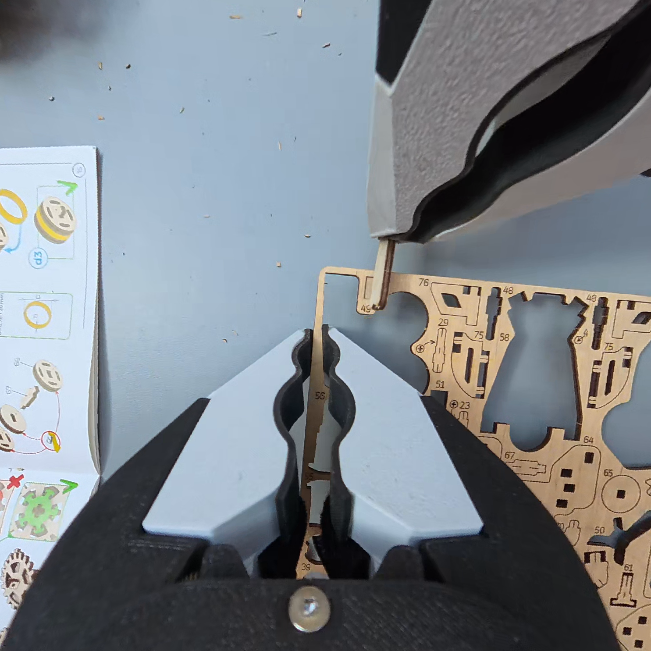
Q: Give an estimate of the distance between the spot at pixel (595, 158) and the spot at pixel (267, 204). Answer in inches. A rough figure will do.
A: 5
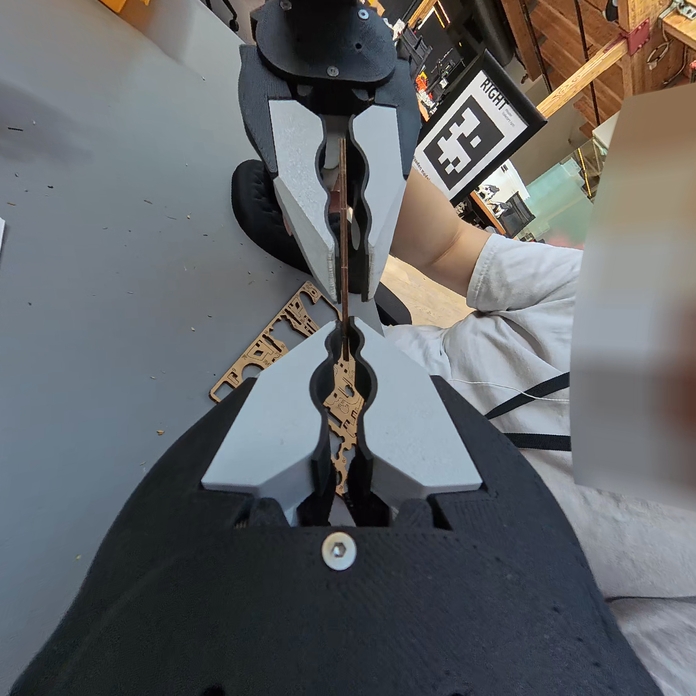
Q: Give an estimate of the distance between the spot at pixel (514, 212) and the spot at pixel (135, 434). Answer in inches. A rough figure will do.
A: 153
